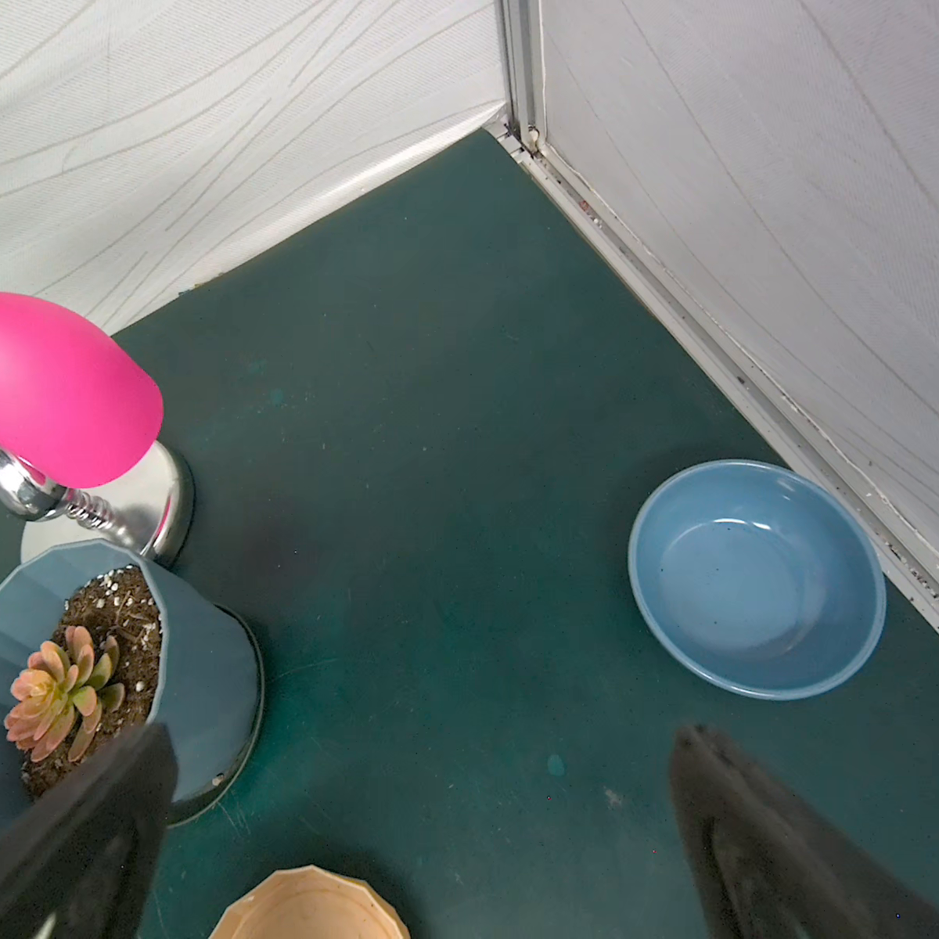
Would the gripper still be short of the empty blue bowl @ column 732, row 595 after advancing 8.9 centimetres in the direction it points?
Yes
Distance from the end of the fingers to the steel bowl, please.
I'd need a view that shows the steel bowl, and this one doesn't.
